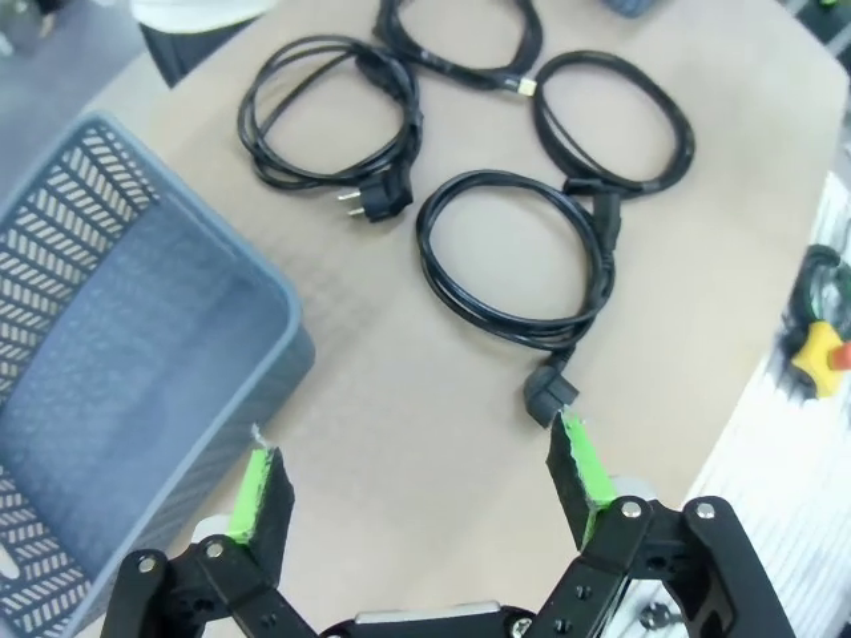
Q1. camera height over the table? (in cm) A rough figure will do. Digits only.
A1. 35

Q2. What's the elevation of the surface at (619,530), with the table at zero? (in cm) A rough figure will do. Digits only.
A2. 26

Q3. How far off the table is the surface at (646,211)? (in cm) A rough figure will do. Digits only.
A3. 0

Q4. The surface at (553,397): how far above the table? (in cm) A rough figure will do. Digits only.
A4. 3

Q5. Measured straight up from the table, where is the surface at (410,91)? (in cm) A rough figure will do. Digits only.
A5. 2

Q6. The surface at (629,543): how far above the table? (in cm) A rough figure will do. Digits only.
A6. 26

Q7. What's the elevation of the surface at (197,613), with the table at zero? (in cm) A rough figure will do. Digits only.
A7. 25

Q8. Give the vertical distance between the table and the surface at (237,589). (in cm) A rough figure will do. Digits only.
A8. 26

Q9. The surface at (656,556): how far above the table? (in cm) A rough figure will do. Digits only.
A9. 26

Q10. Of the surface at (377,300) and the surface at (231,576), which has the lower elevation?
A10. surface at (377,300)

